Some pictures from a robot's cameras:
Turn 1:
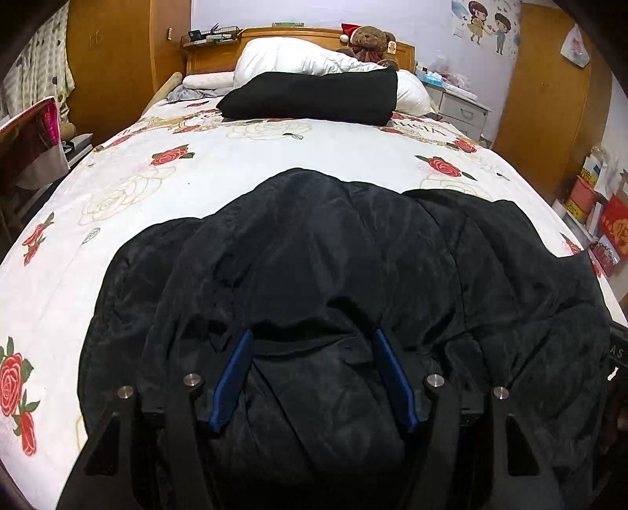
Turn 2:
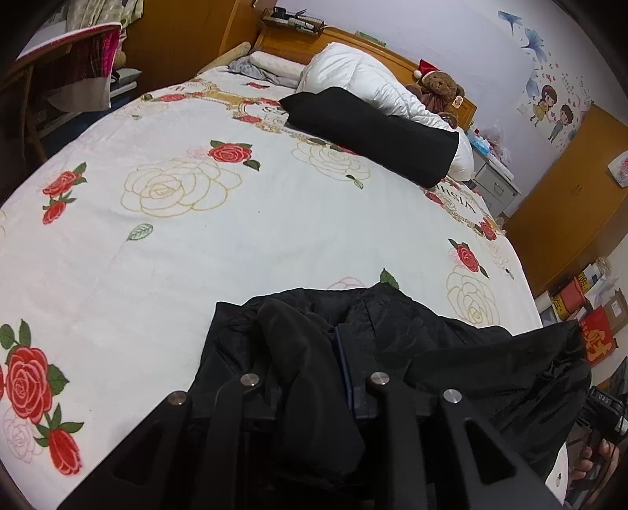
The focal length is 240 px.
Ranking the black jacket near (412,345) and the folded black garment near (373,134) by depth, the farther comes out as the folded black garment.
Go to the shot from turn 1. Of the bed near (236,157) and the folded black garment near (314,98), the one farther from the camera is the folded black garment.
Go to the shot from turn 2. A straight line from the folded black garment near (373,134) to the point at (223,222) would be 0.52 m long.
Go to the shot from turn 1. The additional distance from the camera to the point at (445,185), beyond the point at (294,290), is 0.26 m.
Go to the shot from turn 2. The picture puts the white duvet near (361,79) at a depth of 0.71 m.
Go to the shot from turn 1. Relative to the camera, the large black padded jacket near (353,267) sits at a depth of 0.11 m.
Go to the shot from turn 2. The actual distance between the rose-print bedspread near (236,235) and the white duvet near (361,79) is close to 0.87 m.
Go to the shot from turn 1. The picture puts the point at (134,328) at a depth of 0.09 m.
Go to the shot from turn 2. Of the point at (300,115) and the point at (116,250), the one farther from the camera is the point at (300,115).
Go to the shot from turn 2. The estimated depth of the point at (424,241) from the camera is 0.46 m.
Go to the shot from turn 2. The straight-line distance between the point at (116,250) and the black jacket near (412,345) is 0.34 m.
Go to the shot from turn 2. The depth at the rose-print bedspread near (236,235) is 0.29 m.
